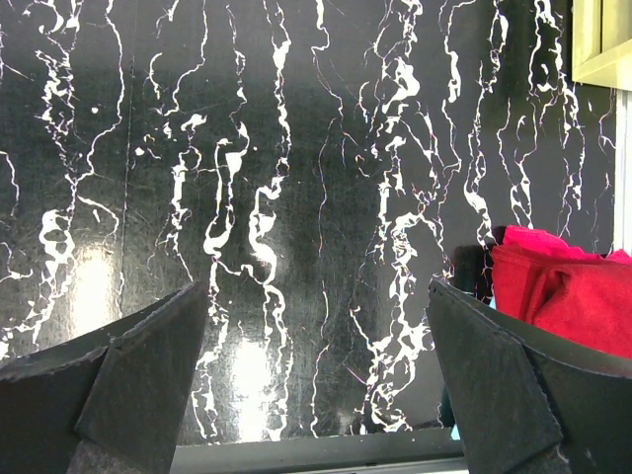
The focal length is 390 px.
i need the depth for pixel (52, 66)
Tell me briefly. Judging by eye, pixel (52, 66) is 32cm from the camera.
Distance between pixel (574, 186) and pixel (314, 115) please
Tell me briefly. Between pixel (574, 186) and pixel (314, 115), the distance is 30cm.
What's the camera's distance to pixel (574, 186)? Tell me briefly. The picture puts pixel (574, 186) at a depth of 42cm.
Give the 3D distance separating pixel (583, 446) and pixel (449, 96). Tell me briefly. The 3D distance between pixel (583, 446) and pixel (449, 96) comes to 39cm.
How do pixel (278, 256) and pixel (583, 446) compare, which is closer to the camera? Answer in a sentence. Between pixel (278, 256) and pixel (583, 446), the lens is nearest to pixel (583, 446).
